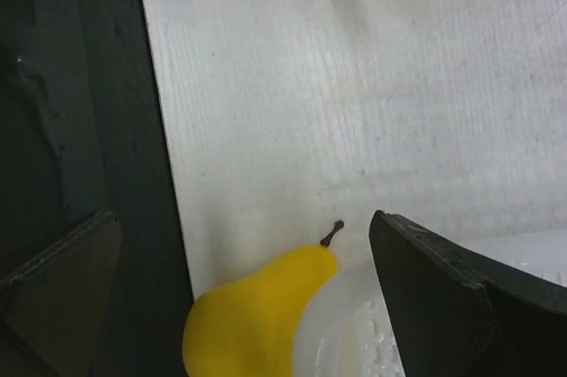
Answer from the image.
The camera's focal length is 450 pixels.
(1) If we cropped this photo down to only its left half, would the black strip near (34, 115) still be in it?
Solution: yes
(2) To widen the gap between the pear near (254, 334) and the black strip near (34, 115) by nudging only the black strip near (34, 115), which side of the black strip near (34, 115) do you touch, left or right, in the camera's view?
Solution: right
